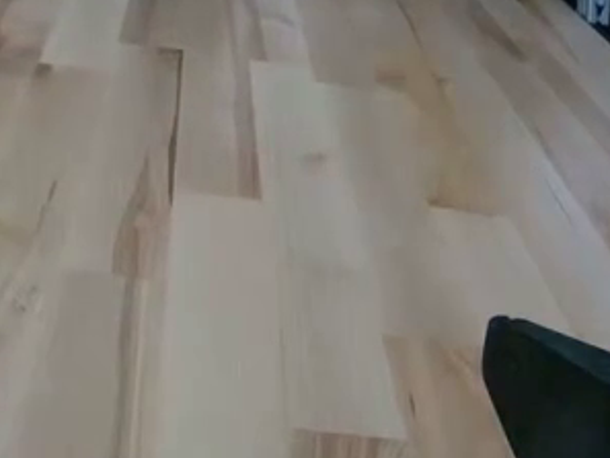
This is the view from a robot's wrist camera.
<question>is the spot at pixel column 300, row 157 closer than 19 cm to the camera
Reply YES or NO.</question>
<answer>NO</answer>
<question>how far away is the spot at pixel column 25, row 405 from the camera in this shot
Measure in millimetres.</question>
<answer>208 mm</answer>
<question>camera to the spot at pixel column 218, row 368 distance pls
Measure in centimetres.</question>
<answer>24.3 cm</answer>
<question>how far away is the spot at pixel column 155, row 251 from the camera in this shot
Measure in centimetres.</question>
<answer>28.1 cm</answer>
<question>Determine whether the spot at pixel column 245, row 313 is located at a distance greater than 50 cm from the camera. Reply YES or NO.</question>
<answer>NO</answer>
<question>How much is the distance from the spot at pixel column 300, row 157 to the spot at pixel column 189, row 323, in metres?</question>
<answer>0.140 m</answer>
